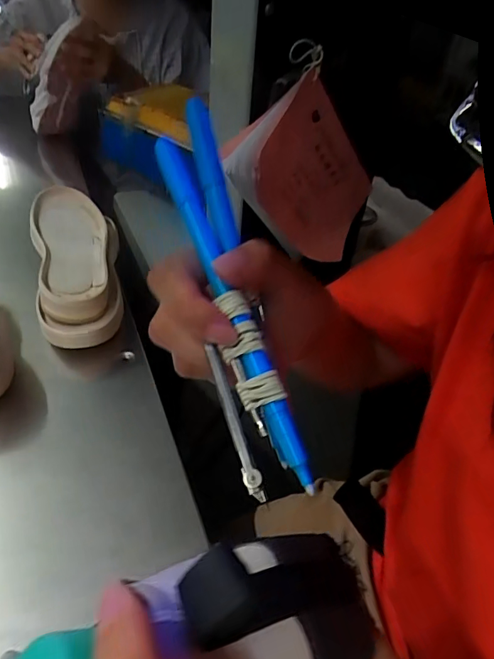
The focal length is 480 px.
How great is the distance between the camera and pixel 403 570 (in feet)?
1.220

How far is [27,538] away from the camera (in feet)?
1.205

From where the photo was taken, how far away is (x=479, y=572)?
0.295 metres

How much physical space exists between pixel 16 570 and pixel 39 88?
0.862 m

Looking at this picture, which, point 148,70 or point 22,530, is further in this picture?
point 148,70

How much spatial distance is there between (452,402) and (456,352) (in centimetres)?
3.2

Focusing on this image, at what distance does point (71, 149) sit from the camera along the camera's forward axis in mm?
1028

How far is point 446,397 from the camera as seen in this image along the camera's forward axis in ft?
1.036

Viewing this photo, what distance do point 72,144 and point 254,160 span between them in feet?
2.440

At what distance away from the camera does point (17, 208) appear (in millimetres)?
1117

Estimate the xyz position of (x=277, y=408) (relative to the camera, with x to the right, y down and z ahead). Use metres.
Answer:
(0.012, 0.030, 0.185)

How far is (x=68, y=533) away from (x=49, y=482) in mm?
51

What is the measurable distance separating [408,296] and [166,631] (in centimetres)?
27.7

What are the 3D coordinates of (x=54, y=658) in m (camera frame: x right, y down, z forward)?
(-0.047, 0.081, 0.118)

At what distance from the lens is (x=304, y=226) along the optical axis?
0.523 meters

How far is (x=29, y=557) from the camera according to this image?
358mm

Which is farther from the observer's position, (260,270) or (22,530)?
(22,530)

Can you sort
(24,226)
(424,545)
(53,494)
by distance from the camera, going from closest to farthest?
(424,545)
(53,494)
(24,226)

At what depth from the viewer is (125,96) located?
2.600 feet

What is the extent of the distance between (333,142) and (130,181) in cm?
75.5

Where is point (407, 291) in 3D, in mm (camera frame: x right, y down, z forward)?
(116, -27, 344)

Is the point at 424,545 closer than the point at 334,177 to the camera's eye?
Yes

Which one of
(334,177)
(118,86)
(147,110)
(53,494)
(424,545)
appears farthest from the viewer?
(118,86)
